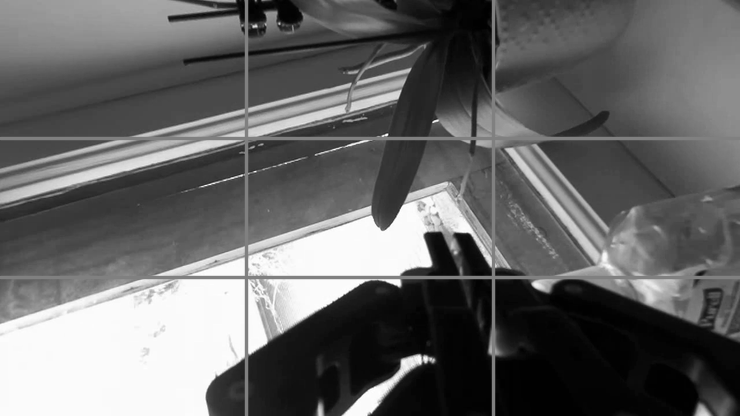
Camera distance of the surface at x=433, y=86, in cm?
23.0 cm
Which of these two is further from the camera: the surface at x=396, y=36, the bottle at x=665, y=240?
The surface at x=396, y=36
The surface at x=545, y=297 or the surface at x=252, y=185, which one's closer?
The surface at x=545, y=297
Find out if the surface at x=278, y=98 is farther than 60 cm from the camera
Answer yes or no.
No
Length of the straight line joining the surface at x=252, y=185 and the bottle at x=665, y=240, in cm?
24.4 cm
